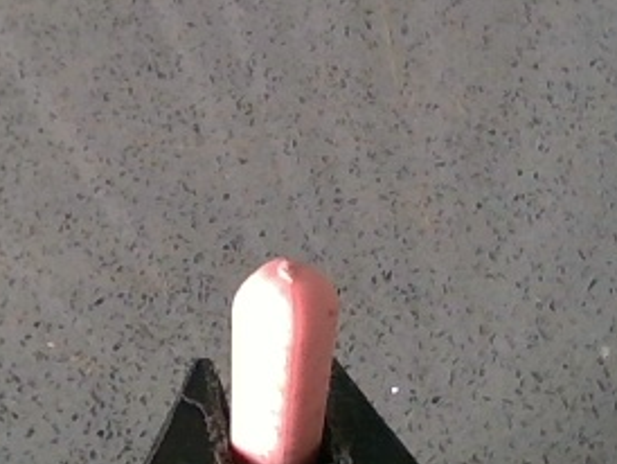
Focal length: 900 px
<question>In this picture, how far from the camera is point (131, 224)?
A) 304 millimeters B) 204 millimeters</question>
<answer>A)</answer>
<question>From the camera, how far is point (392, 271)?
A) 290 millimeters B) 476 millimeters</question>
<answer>A)</answer>
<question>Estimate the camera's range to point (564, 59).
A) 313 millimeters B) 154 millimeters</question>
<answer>A)</answer>
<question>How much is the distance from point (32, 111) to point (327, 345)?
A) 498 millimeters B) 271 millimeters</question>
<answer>B)</answer>
